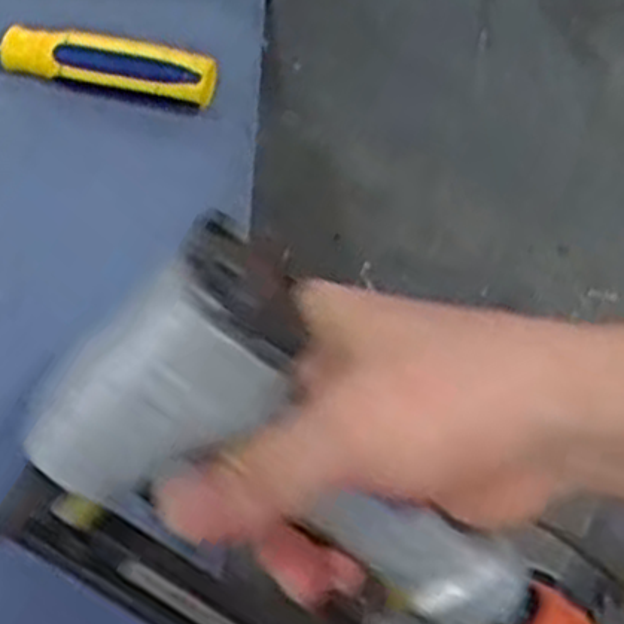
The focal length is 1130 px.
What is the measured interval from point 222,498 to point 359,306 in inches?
2.94

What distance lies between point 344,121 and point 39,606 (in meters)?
1.021

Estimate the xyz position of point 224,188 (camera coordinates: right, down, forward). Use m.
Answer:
(-0.045, -0.063, 0.572)

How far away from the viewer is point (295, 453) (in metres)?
0.343

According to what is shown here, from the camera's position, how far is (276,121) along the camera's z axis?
4.488 feet

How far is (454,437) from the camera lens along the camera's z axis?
336 millimetres

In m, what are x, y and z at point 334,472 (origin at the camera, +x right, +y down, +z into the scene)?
(0.006, 0.047, 0.341)

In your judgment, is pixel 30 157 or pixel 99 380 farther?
pixel 30 157

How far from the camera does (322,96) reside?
4.390 feet

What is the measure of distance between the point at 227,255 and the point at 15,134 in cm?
25.3

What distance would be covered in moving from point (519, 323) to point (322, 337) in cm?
6.0

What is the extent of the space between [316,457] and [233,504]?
0.028 m

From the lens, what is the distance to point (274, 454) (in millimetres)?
345

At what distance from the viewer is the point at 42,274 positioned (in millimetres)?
513

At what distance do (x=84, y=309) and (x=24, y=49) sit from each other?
149 millimetres

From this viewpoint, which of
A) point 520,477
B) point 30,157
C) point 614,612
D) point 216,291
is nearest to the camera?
point 216,291

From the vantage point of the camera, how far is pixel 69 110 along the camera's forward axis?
0.555 m

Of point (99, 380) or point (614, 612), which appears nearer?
point (99, 380)

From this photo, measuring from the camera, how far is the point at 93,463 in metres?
0.350

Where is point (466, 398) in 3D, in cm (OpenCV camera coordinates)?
(4.4, 2.4, 33.7)

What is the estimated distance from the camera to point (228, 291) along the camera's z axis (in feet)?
1.063

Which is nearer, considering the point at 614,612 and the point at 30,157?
the point at 30,157

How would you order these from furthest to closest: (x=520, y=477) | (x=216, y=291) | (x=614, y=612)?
(x=614, y=612) → (x=520, y=477) → (x=216, y=291)
